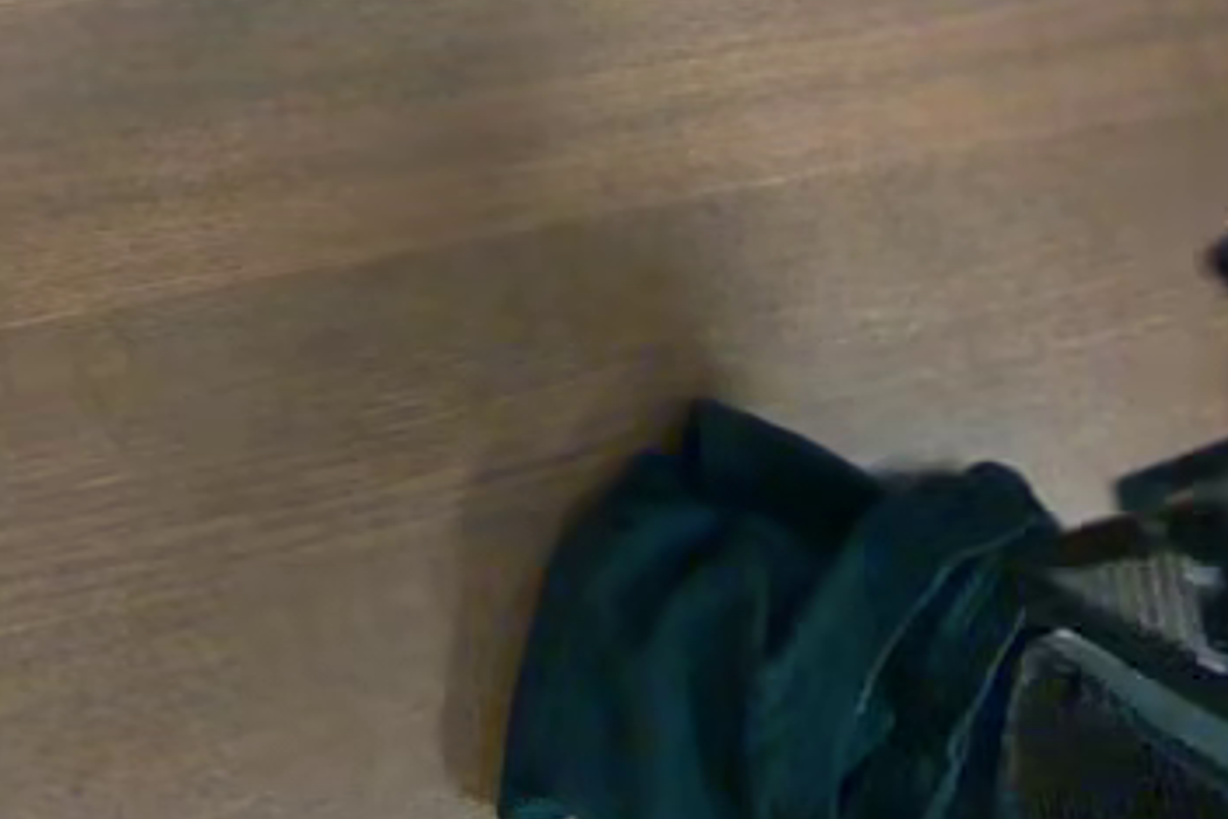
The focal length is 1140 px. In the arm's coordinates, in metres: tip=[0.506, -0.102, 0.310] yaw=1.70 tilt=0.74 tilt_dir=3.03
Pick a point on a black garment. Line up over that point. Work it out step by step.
Black garment: at (757, 726)
Where the gripper would land: (274, 630)
Error right in the picture ~ 0.163 m
Error up in the picture ~ -0.030 m
Picture right, in the arm's axes = (cos(yaw), sin(yaw)) = (cos(1.70), sin(1.70)) = (-0.129, 0.992)
Picture up, in the arm's axes = (-sin(yaw), cos(yaw)) = (-0.992, -0.129)
Move = error right * picture right + error up * picture up = 0.163 * (-0.129, 0.992) + (-0.030) * (-0.992, -0.129) = (0.009, 0.166) m
New position = tip + move = (0.506, -0.102) + (0.009, 0.166) = (0.515, 0.064) m
Distance to move = sqrt(0.009**2 + 0.166**2) = 0.166 m
Lined up before moving (within 0.02 m)? 0.166 >= 0.02, so no
